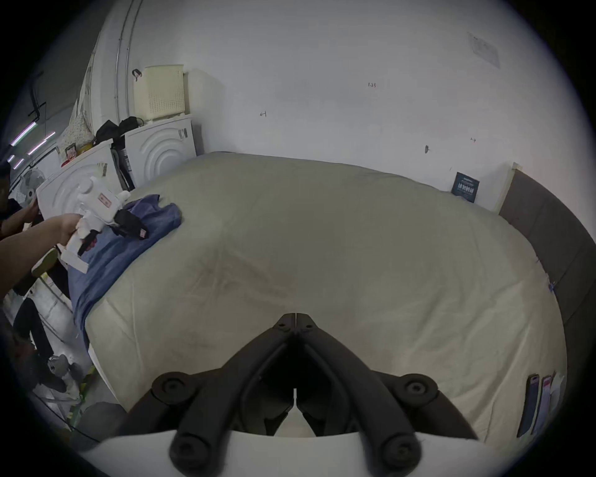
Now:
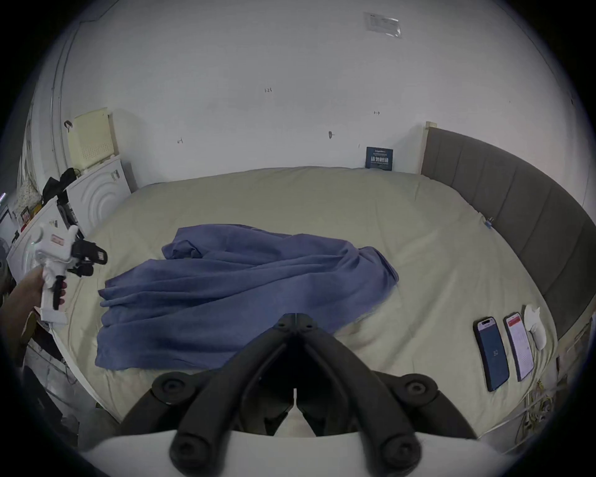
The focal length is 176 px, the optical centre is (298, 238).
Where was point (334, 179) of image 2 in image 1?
[430, 199]
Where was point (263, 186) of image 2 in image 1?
[360, 185]
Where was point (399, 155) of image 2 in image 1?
[483, 189]
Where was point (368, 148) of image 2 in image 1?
[458, 174]
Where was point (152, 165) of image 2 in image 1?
[224, 133]
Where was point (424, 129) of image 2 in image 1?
[510, 169]
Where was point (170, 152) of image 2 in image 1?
[249, 123]
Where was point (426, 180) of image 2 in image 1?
[503, 223]
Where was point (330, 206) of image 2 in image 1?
[438, 230]
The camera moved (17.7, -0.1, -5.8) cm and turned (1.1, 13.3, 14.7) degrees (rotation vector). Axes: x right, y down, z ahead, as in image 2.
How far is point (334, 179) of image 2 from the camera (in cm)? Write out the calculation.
Same point in image 1: (430, 199)
Lens distortion: too large to triangulate
Depth ≈ 73.8 cm
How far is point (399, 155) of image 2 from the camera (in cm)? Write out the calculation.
Same point in image 1: (483, 189)
Lens distortion: too large to triangulate
Depth ≈ 90.6 cm
